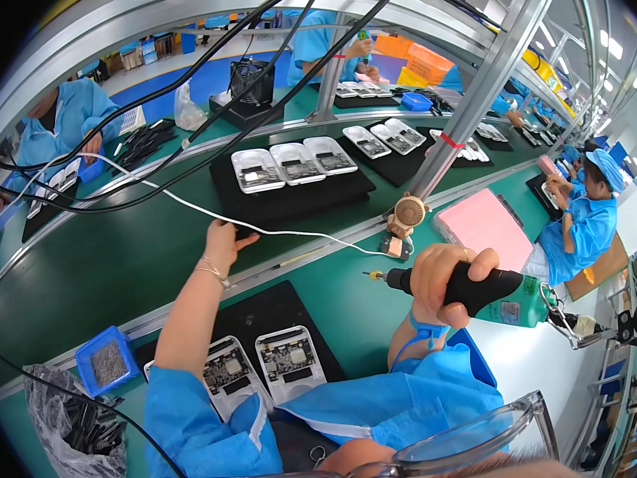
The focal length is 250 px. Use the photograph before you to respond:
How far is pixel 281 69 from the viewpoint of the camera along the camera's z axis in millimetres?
1062

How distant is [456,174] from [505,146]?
664mm

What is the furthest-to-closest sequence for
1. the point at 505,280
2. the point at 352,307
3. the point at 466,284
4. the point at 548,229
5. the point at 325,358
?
the point at 548,229 → the point at 352,307 → the point at 325,358 → the point at 466,284 → the point at 505,280

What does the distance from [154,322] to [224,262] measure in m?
0.177

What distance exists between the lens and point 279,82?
1.089 m

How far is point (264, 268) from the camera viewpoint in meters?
0.482

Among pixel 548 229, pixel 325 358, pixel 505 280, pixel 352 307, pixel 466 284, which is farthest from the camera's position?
pixel 548 229

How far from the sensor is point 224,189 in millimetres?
504

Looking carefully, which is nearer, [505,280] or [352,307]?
[505,280]

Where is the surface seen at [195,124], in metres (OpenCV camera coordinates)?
(-0.402, -0.376, 0.663)

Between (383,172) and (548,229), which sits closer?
(383,172)

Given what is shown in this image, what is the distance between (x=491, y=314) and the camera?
14.6 centimetres

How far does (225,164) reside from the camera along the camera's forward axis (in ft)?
1.723

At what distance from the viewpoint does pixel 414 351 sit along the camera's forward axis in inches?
13.03

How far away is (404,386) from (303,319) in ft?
0.727

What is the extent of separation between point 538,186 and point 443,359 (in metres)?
1.139

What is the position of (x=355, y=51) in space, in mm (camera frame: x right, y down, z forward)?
(127, -722, 727)

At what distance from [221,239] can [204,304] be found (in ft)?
0.442

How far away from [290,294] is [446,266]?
0.326 m

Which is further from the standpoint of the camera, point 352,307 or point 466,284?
point 352,307

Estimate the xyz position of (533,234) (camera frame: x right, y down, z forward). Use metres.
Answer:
(1.036, -0.043, 0.847)

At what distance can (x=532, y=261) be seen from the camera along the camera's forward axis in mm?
821

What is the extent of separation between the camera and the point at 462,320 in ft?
0.530
